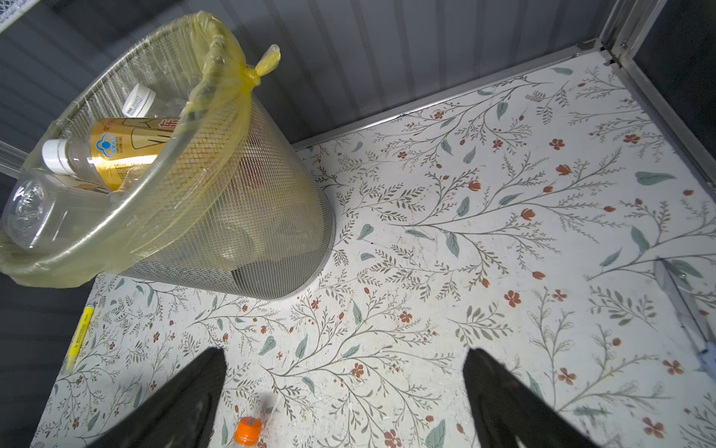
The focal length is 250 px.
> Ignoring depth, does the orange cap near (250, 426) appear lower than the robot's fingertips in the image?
Yes
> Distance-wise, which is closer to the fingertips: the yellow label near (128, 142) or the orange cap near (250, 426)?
The yellow label
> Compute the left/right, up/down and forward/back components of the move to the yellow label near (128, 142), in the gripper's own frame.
Left: 7.5 inches, up: 1.8 inches, forward: 6.2 inches
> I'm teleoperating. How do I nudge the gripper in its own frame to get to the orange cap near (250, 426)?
Left: 4.8 inches, down: 10.6 inches, forward: 4.3 inches
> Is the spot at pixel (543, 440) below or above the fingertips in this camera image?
Below
